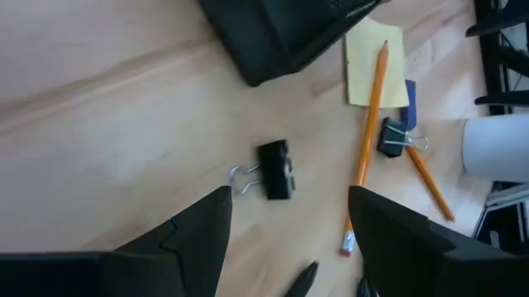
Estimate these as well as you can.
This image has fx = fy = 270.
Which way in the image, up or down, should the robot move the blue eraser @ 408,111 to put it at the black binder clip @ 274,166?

down

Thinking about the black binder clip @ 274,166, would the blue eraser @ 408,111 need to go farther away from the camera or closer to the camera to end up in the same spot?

closer

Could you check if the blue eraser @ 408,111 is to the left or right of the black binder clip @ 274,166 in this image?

right

